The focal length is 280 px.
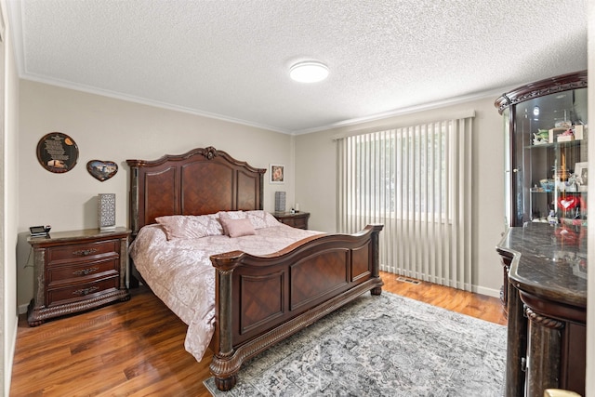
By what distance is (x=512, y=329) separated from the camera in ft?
3.43

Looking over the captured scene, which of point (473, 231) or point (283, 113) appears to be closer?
point (473, 231)

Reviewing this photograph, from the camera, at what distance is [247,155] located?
15.6 feet

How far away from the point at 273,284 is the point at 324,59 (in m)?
1.98

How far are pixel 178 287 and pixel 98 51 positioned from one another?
211cm

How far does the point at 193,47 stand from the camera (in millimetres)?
2275

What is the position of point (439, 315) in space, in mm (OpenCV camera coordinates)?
(1403, 1159, 2723)

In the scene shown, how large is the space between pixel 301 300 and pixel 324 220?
277 cm

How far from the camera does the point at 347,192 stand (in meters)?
4.69

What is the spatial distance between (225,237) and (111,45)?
224 cm

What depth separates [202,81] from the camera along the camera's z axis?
2971 mm

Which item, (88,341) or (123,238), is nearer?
(88,341)

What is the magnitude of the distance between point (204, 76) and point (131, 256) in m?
2.29

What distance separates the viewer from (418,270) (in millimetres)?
3871

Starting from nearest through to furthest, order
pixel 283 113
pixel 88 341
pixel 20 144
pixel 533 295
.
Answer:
pixel 533 295, pixel 88 341, pixel 20 144, pixel 283 113

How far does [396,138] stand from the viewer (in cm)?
402

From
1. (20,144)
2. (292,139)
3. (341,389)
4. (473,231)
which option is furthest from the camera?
(292,139)

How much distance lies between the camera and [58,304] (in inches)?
104

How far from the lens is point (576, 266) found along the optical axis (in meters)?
0.95

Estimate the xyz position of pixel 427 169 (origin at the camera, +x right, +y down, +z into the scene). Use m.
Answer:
(1.77, -0.39, 3.75)

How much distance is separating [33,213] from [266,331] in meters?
2.80

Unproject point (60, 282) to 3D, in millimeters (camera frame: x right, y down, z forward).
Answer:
(-2301, 814, 2676)

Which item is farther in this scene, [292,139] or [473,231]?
[292,139]
